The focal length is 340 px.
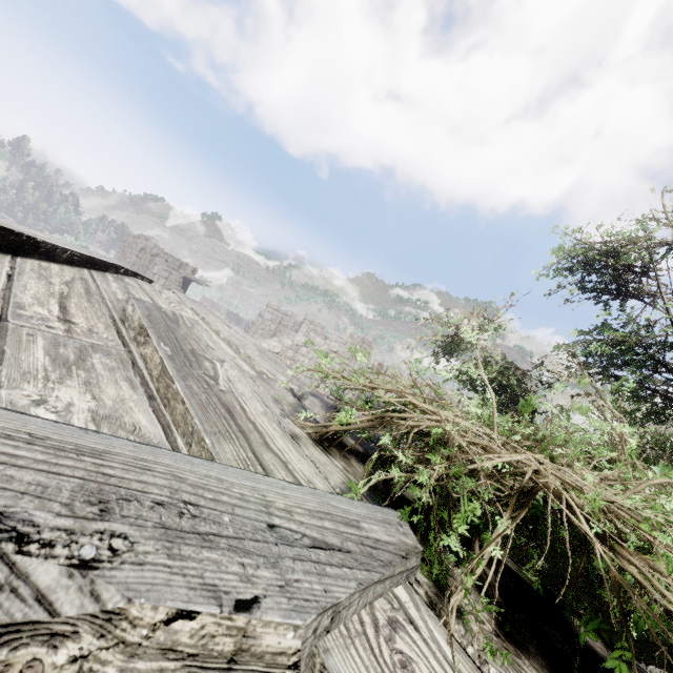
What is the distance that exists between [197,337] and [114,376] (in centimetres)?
84

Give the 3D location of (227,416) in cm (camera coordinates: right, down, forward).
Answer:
(-52, 38, 160)

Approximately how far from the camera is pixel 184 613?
0.63 meters

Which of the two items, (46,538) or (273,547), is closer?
(46,538)

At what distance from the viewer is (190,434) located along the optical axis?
1.41 m

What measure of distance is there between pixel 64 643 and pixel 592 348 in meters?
5.74

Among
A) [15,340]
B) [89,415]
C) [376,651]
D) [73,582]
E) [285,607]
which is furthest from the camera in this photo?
[15,340]

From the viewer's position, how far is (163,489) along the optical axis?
0.92 metres

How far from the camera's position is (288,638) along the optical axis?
72 centimetres

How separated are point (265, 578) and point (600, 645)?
1824 mm

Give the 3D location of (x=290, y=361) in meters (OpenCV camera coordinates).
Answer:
(-2.37, 1.28, 17.44)

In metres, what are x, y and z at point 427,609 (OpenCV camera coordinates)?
(0.30, 0.91, 1.13)

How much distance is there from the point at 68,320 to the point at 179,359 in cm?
81

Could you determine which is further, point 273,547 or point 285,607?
point 273,547

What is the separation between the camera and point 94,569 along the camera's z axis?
623 millimetres

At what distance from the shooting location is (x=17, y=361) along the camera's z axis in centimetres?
141

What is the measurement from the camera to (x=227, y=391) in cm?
188

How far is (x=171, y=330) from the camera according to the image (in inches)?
91.6

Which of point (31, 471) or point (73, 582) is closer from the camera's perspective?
point (73, 582)

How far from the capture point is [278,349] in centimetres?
1666

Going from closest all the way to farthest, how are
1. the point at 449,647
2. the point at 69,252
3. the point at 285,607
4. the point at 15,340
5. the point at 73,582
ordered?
the point at 73,582 < the point at 285,607 < the point at 449,647 < the point at 15,340 < the point at 69,252

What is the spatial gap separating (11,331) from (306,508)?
1.64 m

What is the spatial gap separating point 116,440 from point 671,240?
19.4 feet
